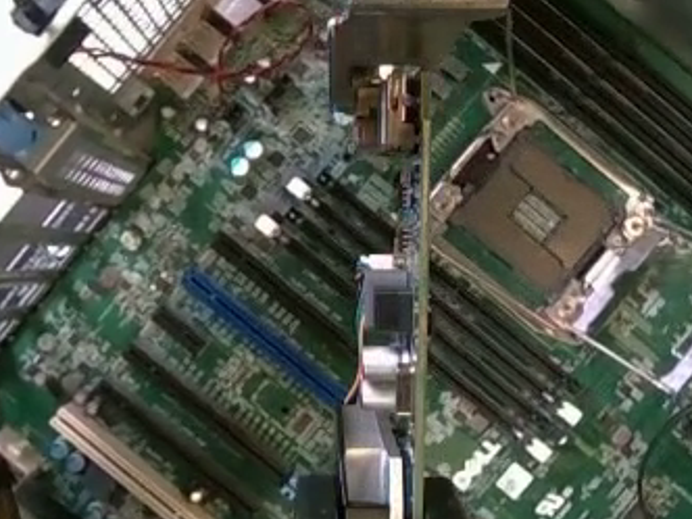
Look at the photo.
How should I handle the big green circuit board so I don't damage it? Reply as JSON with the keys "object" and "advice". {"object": "green circuit board", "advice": "Disconnect the power, ground yourself against static, hold the board by its edges and avoid touching the pins or contacts."}
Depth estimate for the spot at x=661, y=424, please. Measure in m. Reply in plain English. The distance from the camera to the spot at x=661, y=424 comes out to 0.361 meters.
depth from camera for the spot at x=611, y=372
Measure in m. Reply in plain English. From where the picture was taken, the spot at x=611, y=372 is about 0.360 meters away.
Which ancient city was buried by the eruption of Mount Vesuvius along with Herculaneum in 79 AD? The Roman city of Pompeii was buried along with Herculaneum.
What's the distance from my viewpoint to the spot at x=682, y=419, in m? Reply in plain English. By my estimate, the spot at x=682, y=419 is 0.361 meters from the camera.
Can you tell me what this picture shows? It shows a green computer motherboard seen from above, with an open processor socket, black memory slots, a blue expansion slot and part of a gripper or device in the middle of the view.
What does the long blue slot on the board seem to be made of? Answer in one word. Plastic
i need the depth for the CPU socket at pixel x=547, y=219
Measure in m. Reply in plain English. The CPU socket at pixel x=547, y=219 is at a depth of 0.359 meters.
